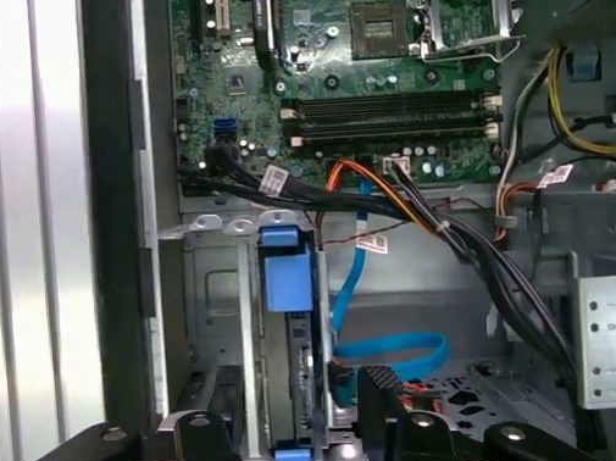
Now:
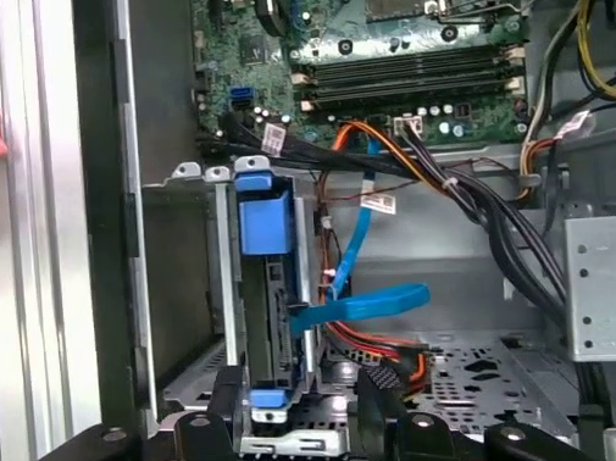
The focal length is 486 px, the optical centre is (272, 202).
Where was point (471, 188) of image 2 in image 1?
[462, 232]
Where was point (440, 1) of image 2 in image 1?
[423, 45]
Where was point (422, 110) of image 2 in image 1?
[407, 150]
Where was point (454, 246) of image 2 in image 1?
[433, 280]
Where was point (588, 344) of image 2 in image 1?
[597, 393]
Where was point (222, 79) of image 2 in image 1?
[204, 108]
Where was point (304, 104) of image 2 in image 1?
[294, 140]
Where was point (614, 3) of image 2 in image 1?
[573, 58]
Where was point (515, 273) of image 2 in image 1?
[514, 318]
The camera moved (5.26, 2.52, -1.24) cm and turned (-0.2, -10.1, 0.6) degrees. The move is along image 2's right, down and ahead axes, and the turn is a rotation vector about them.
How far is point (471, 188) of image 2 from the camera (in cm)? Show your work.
Match in image 1: (462, 232)
Lens distortion: small
With the camera's turn undone = (462, 232) rotated by (0.2, 10.1, -0.6) degrees = (570, 230)
Shift in x = 570 - 471 = 99 px
Pixels from centre = 570 - 272 = 298 px
Depth = (focal length · move right - pixels from centre · move ahead) / shift = (486 · 5.26 - 298 · (-1.24)) / 99 = (2556.36 - (-369.52)) / 99 = 2925.88 / 99 = 29.6 cm
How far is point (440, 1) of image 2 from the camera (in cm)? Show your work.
Match in image 1: (423, 45)
Lens distortion: small
With the camera's turn undone = (423, 45) rotated by (0.2, 10.1, -0.6) degrees = (522, 29)
Shift in x = 522 - 440 = 82 px
Pixels from centre = 522 - 272 = 250 px
Depth = (focal length · move right - pixels from centre · move ahead) / shift = (486 · 5.26 - 250 · (-1.24)) / 82 = (2556.36 - (-310)) / 82 = 2866.36 / 82 = 35.0 cm
